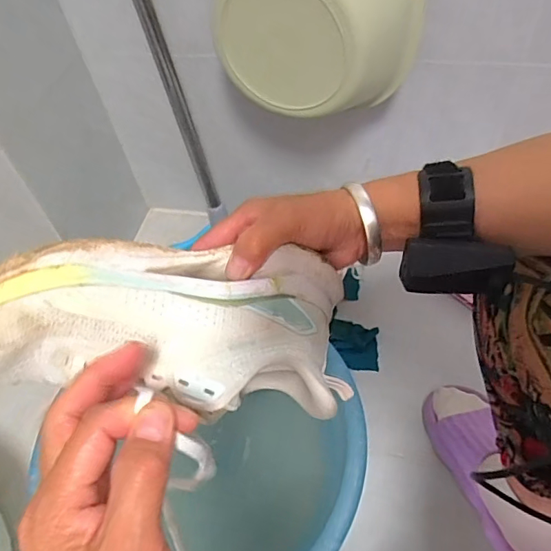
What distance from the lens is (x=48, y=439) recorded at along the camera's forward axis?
22.7 centimetres

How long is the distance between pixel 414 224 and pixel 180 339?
17.9 centimetres

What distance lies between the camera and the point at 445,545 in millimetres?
633

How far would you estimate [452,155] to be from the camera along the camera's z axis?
2.605 ft

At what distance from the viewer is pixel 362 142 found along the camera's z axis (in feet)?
2.664

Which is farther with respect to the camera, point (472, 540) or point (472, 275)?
point (472, 540)

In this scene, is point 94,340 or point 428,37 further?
point 428,37

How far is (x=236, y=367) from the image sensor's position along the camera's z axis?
0.953 ft

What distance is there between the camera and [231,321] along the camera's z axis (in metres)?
0.300

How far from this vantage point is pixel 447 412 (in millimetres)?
698

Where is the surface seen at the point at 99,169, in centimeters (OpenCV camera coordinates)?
(-31.3, -19.2, 87.2)

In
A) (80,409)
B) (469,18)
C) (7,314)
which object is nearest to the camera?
(80,409)

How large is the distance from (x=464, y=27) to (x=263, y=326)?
1.773ft

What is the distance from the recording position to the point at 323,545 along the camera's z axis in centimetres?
52.3

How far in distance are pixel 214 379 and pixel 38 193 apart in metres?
0.573

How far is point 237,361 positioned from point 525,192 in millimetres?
217

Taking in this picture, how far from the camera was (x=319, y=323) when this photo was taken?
0.336 metres

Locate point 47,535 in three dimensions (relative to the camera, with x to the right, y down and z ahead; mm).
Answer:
(-85, 97, 190)

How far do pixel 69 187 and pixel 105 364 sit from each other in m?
0.633

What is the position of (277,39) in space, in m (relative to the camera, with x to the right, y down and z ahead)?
(0.004, -0.267, 0.534)

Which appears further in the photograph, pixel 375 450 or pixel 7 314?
pixel 375 450

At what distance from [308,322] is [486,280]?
12.0 cm

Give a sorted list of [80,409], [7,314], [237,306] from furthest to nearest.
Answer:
1. [237,306]
2. [7,314]
3. [80,409]
